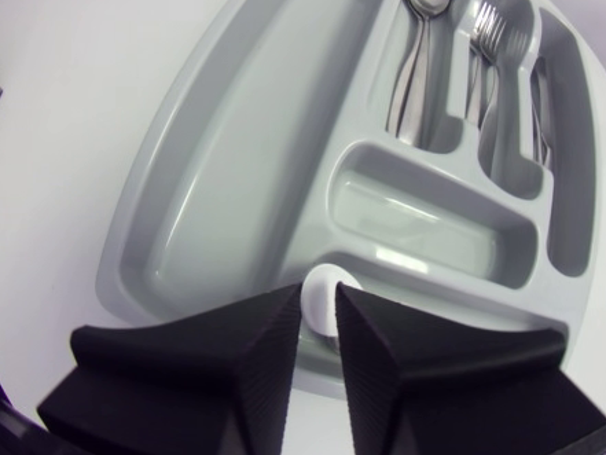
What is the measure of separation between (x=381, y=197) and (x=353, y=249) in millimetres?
48

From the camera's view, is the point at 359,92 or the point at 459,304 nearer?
the point at 359,92

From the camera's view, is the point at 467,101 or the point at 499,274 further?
the point at 467,101

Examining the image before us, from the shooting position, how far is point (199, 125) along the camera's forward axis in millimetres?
162

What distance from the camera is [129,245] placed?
133 mm

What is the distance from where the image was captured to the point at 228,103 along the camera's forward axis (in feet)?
0.58

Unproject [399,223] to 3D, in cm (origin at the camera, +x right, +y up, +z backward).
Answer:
(5.4, 0.2, -17.0)

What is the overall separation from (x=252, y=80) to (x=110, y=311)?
0.16 meters

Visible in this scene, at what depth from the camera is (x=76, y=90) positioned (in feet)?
0.56

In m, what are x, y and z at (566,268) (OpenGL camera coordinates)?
(0.184, -0.033, -0.161)

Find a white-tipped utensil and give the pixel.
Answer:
(324,286)

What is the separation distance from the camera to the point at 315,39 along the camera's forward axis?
19.5 cm

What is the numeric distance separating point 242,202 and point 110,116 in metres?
0.11

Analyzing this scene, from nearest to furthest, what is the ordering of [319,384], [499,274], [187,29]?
[319,384] < [499,274] < [187,29]

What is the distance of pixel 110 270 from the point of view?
5.01 inches

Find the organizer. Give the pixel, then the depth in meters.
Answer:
[212,183], 0.171 meters

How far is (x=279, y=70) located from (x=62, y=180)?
0.542ft

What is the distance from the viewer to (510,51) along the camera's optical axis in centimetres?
19.9

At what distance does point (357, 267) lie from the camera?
147 mm
